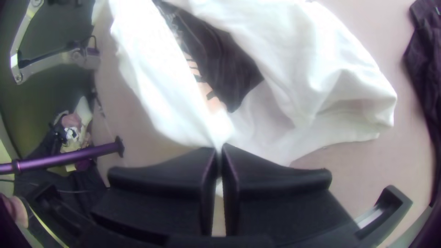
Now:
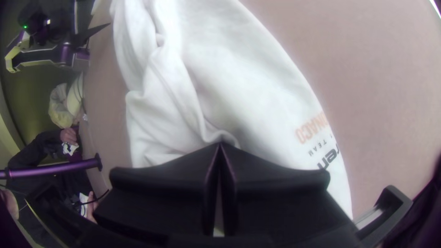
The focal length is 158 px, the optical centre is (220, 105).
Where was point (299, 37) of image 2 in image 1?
out of view
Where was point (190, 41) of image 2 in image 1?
out of view
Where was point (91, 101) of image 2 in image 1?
[108, 87]
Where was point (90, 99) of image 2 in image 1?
[105, 87]
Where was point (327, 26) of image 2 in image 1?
out of view
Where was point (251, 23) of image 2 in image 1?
out of view
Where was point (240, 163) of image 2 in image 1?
on the gripper
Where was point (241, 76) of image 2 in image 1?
out of view
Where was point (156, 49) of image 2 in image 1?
out of view
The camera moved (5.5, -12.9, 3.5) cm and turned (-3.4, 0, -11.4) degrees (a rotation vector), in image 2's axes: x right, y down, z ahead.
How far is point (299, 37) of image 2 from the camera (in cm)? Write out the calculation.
Same point in image 1: out of view, so can't triangulate
Estimated depth ~ 10.3 cm
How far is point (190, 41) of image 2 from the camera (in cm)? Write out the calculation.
Same point in image 1: out of view, so can't triangulate
Estimated depth ~ 13.1 cm
